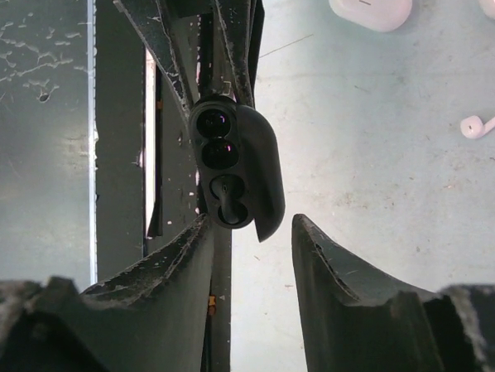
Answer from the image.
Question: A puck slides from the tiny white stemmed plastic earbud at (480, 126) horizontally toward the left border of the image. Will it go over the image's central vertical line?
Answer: yes

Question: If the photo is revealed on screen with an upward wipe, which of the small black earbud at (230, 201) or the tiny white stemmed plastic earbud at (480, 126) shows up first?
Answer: the small black earbud

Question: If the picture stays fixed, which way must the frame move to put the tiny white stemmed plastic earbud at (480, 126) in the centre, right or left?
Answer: right

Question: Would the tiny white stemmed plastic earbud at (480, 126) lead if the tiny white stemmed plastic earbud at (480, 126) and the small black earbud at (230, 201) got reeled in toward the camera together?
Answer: no

